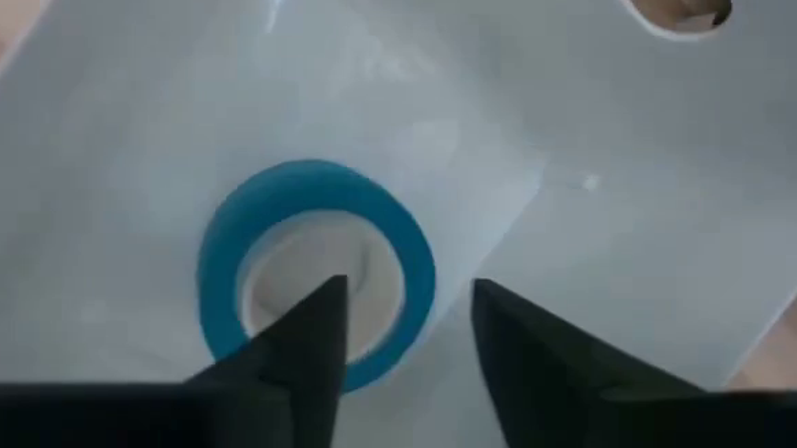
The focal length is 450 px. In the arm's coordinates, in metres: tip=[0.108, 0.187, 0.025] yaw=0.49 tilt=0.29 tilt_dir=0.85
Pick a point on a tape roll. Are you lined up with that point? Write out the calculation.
Tape roll: at (254, 200)
Where the gripper would land: (384, 261)
Offset right in the image ≈ -0.036 m
Offset up in the image ≈ 0.022 m
Image right, in the arm's axes = (cos(yaw), sin(yaw)) = (cos(0.49), sin(0.49)) = (0.882, 0.471)
Image up, in the arm's axes = (-sin(yaw), cos(yaw)) = (-0.471, 0.882)
Move = offset right × image right + offset up × image up = -0.036 × (0.882, 0.471) + 0.022 × (-0.471, 0.882) = (-0.042, 0.002) m
Target = tip + move = (0.108, 0.187) + (-0.042, 0.002) = (0.066, 0.189) m
Length of the move = √((-0.042)² + 0.002²) = 0.042 m
Lined up (within 0.02 m)? 0.042 ≥ 0.02, so no
